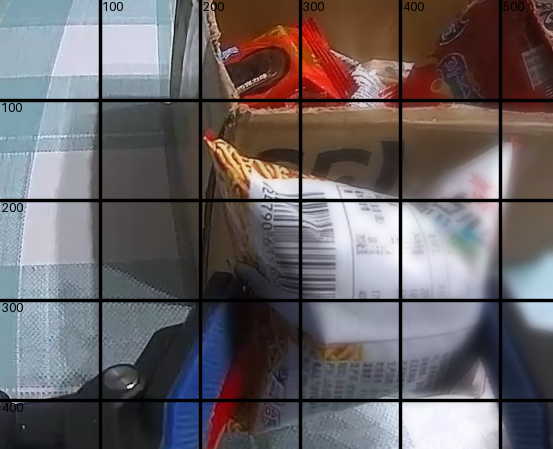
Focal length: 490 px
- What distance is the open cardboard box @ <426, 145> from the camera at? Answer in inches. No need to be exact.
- About 6 in.
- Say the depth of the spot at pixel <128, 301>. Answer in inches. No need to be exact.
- The camera is 8 in from the spot at pixel <128, 301>.
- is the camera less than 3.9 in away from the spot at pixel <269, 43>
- No.
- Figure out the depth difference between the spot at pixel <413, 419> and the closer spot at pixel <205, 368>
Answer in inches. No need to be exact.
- About 3 in further away.
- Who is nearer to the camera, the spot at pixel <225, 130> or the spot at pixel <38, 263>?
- The spot at pixel <225, 130> sits closer.
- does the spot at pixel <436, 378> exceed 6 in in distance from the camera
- No.
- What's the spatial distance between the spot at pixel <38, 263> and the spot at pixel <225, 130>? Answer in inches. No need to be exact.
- Straight line: 5 in.
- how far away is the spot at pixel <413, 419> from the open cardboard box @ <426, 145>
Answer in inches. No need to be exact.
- About 4 in.
